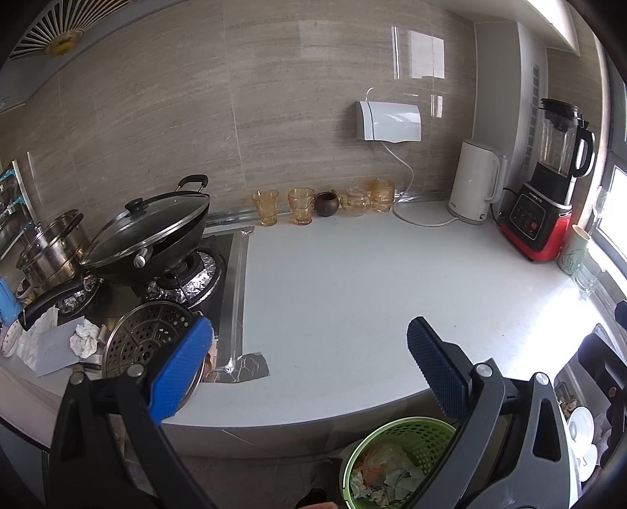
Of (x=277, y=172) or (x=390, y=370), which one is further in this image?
(x=277, y=172)

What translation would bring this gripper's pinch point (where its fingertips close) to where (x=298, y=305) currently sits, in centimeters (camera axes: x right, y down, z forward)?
(-2.1, 6.1, 31.8)

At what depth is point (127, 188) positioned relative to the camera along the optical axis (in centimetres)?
58.2

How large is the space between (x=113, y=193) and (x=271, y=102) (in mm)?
575

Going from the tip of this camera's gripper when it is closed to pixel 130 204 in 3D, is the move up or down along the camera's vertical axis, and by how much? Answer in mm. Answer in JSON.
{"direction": "up", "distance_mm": 136}

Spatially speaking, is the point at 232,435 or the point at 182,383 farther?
the point at 232,435

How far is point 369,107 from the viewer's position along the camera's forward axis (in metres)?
0.55

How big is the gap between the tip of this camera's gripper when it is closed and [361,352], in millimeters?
275

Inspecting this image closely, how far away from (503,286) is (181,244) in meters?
0.69

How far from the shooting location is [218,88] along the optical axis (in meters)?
0.48

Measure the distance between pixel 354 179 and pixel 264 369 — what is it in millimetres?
590

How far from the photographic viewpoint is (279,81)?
50.3cm

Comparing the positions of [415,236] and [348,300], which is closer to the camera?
[348,300]

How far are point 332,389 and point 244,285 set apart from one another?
0.29 m

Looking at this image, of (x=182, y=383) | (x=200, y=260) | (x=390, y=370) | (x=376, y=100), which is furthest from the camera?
(x=376, y=100)

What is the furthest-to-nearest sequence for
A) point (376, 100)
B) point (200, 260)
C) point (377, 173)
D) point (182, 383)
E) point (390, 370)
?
point (377, 173), point (376, 100), point (200, 260), point (390, 370), point (182, 383)

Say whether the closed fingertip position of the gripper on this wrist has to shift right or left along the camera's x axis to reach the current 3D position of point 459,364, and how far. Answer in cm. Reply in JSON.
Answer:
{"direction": "right", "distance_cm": 5.4}

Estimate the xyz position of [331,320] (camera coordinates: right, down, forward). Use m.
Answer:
(0.039, 0.115, 0.417)

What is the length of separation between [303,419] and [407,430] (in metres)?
0.32

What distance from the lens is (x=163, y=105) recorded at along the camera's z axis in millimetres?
471

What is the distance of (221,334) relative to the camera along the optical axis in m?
0.39

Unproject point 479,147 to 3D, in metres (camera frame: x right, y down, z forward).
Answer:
(0.490, -0.309, 0.513)

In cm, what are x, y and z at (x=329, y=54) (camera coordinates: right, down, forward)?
(5.3, -52.7, 47.0)

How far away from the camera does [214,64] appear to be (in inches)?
17.25

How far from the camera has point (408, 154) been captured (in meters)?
0.68

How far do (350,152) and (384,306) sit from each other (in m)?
0.46

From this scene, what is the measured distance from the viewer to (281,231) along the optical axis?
25.99 inches
